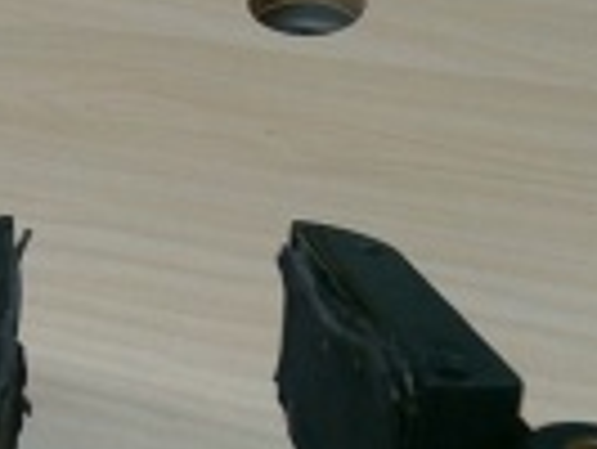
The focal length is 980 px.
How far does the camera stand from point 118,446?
27.8 cm

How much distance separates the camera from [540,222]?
35.0 centimetres

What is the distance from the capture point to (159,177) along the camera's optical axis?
13.99 inches

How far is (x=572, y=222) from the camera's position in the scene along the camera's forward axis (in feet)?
1.149

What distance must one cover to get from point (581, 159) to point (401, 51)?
8.3cm

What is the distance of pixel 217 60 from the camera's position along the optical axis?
15.87 inches

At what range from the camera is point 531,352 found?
31.3 centimetres

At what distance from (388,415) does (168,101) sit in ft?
1.042

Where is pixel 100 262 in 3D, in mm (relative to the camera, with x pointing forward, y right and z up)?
(326, -67, -13)

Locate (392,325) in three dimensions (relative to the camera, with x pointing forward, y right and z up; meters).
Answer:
(0.086, 0.007, -0.009)

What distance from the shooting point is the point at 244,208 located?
0.347 meters

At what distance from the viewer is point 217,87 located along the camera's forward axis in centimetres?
39.1

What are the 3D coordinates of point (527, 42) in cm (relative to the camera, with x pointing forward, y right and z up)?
(41.5, 8.6, 7.1)

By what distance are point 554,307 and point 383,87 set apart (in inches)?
4.48

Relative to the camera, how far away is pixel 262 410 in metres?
0.291

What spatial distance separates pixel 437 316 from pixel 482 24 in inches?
13.84

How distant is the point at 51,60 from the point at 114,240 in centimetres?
10.8
